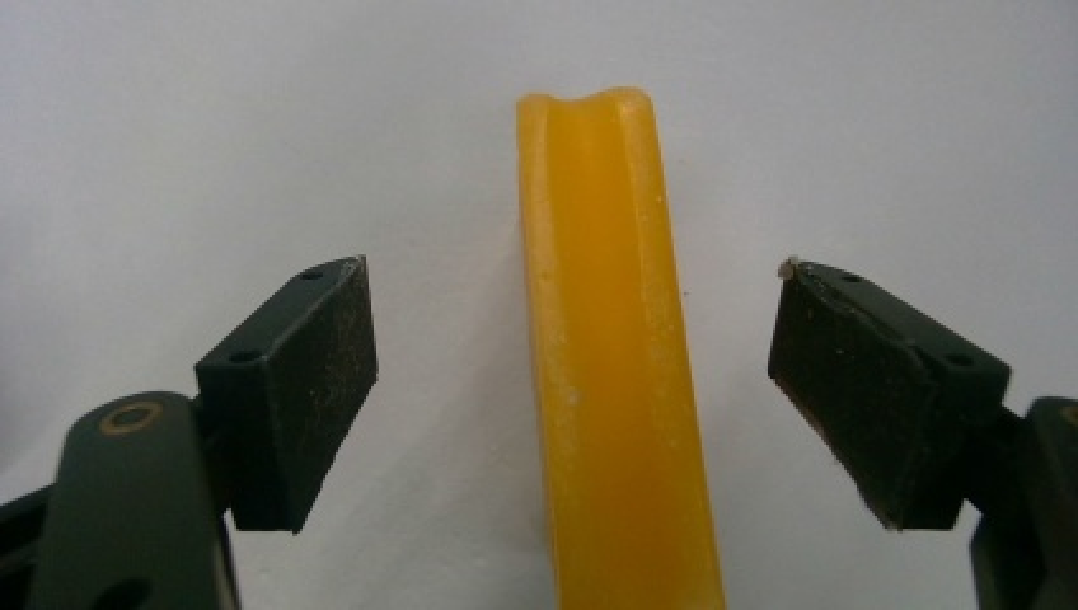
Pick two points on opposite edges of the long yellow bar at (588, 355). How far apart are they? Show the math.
True size ≈ 2.9 cm
Edges: (535, 363), (684, 343)
Size in the image = √((684 − 535)² + (363 − 343)²) = 150 px
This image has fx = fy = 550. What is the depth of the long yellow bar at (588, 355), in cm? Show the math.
Depth = focal length × true size / size in the image = 550 × 2.9 / 150 = 10.6 cm
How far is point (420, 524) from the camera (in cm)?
16.3
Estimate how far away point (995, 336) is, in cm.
17.7
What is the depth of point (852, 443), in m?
0.084
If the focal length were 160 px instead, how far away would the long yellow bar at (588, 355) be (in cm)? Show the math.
Depth = focal length × true size / size in the image = 160 × 2.9 / 150 = 3.1 cm
